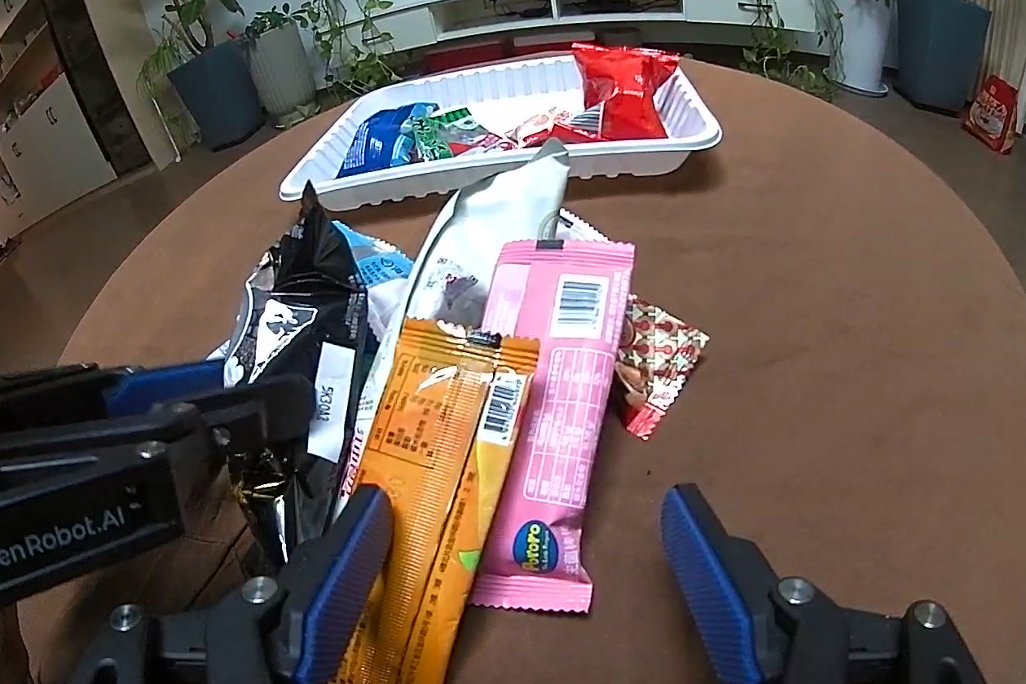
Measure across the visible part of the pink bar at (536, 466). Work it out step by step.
True size: about 11.6 cm
Endpoints: (519, 611), (564, 243)
Size in the image = sqrt((564 - 519)^2 + (611 - 243)^2) = 371 px
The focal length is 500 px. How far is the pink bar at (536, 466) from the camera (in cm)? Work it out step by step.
Depth = focal length * true size / size in the image = 500 * 11.6 / 371 = 15.6 cm
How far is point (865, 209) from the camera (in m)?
0.24
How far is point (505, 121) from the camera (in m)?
0.38
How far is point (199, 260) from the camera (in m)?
0.34
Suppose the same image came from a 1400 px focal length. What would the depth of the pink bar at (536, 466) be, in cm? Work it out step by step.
Depth = focal length * true size / size in the image = 1400 * 11.6 / 371 = 43.8 cm
